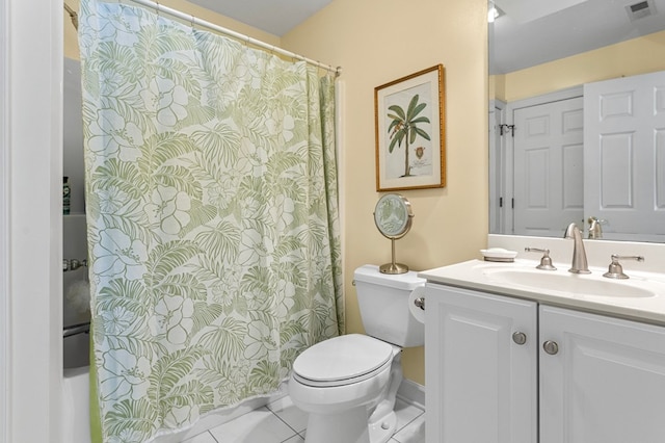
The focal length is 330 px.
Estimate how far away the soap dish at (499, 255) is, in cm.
135.3
